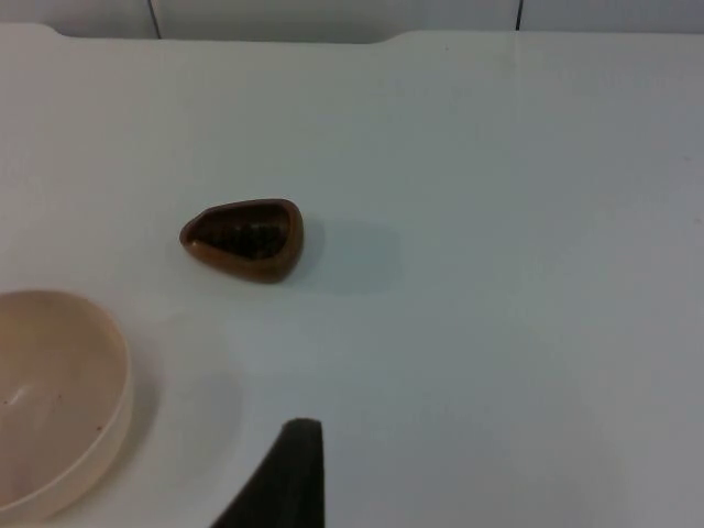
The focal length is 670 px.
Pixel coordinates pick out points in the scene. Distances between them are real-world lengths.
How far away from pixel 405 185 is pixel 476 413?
22.2cm

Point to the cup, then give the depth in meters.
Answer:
(244, 238), 0.518 meters

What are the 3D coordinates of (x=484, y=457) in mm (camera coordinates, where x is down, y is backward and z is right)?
(106, -410, 81)

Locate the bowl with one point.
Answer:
(55,396)

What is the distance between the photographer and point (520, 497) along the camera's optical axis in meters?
0.39

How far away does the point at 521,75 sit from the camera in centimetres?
66.8

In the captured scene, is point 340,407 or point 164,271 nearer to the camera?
point 340,407

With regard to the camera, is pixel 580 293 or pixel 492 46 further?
pixel 492 46

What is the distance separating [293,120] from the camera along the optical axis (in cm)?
63.6

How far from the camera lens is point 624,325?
0.47 metres

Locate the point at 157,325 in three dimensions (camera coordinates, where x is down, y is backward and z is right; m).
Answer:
(0.030, -0.485, -0.139)

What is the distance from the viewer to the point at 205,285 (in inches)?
19.99

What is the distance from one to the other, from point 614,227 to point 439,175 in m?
0.15

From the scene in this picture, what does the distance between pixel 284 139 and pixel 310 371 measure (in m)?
0.26

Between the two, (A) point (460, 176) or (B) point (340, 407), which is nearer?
(B) point (340, 407)

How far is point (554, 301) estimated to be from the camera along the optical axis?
48.4 centimetres

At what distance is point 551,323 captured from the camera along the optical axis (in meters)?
0.47

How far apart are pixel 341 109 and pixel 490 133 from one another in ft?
0.47

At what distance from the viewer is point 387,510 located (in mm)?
391
